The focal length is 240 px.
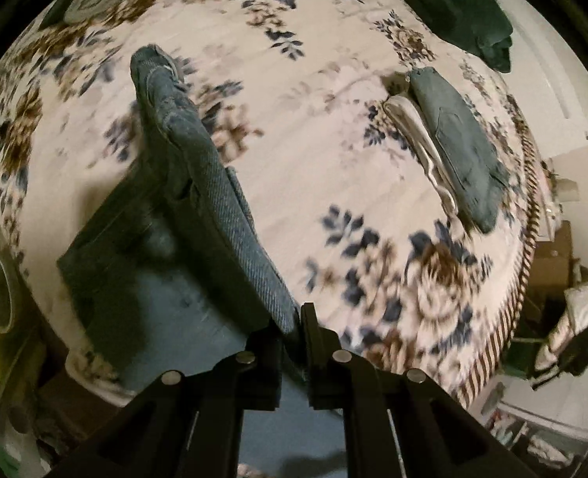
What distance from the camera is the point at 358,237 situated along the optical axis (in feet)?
1.059

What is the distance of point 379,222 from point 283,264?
0.154 m

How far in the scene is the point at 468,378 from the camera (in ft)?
1.318

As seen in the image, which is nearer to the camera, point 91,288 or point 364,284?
point 91,288

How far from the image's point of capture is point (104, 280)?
0.220m

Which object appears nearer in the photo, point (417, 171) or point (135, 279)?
point (135, 279)

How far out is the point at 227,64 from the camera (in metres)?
0.278

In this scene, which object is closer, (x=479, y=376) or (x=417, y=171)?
(x=417, y=171)

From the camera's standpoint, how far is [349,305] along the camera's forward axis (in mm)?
313

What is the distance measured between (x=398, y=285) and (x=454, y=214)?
20.0cm

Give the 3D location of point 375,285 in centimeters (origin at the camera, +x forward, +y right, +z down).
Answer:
(32.6, 11.6, 6.6)

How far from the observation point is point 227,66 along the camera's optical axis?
0.277 meters

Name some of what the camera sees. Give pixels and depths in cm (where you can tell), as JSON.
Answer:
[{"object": "floral bedspread", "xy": [311, 145], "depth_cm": 31.1}, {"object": "dark green garment", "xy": [468, 15]}, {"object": "folded grey-blue garment", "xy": [461, 148], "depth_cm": 34.3}]

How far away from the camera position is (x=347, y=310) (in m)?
0.312

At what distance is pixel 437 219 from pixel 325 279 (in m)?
0.244

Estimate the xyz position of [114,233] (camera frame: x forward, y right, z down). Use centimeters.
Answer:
(22.5, -20.9, -0.8)

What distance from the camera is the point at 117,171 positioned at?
0.771ft

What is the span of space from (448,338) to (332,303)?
11.12 inches
